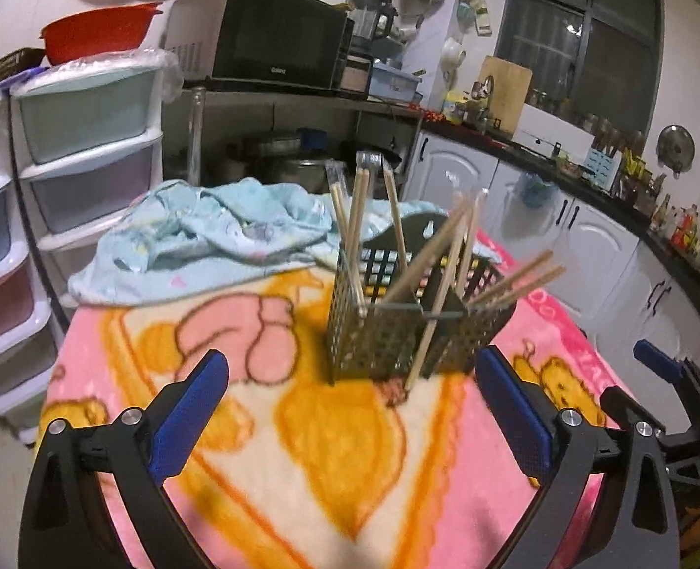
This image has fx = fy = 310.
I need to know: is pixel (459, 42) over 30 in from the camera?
yes
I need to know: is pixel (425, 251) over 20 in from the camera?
no
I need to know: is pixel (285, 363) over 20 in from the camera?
no
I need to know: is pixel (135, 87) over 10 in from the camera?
yes
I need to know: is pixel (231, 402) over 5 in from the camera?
yes
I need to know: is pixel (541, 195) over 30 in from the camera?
yes
